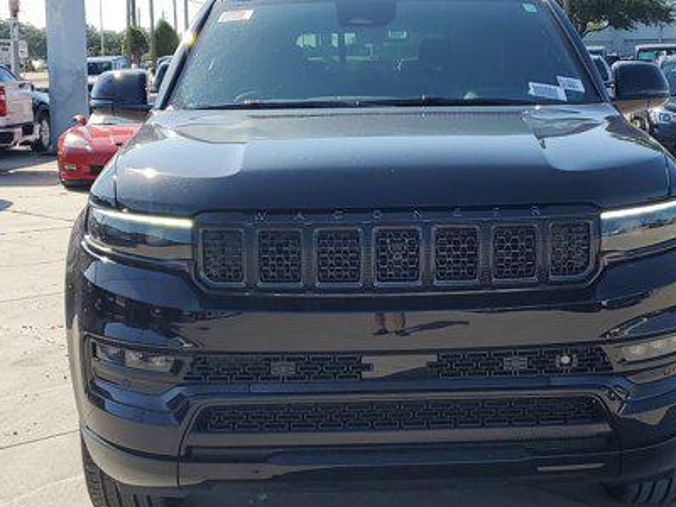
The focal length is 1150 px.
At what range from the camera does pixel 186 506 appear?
4.10m

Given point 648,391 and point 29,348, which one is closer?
point 648,391

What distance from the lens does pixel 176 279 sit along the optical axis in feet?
10.2

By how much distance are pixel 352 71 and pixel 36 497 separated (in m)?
1.96

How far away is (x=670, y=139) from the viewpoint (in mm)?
14797

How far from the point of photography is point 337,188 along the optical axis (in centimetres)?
310

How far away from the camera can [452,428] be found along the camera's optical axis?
303 centimetres

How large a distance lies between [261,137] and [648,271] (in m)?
1.24

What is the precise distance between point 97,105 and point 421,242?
7.86 feet

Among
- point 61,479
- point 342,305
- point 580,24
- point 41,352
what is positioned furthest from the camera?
point 580,24

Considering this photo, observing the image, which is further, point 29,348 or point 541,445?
point 29,348

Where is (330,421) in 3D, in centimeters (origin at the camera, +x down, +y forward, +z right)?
(44, 305, -2)

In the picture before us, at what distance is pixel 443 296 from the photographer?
304 centimetres

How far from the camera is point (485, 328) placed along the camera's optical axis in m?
3.00

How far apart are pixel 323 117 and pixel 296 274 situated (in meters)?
1.00

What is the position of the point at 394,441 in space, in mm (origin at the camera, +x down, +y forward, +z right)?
(493, 3031, 149)

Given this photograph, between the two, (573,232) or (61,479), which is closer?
(573,232)

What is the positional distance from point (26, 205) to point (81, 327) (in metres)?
11.3

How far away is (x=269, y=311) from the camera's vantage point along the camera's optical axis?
9.91 feet

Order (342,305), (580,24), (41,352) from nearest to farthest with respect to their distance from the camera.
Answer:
1. (342,305)
2. (41,352)
3. (580,24)

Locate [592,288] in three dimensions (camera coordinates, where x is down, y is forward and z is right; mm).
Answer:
(93, 3050, 677)

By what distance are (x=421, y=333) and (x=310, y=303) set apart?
303 millimetres

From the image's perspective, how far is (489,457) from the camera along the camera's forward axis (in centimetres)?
303
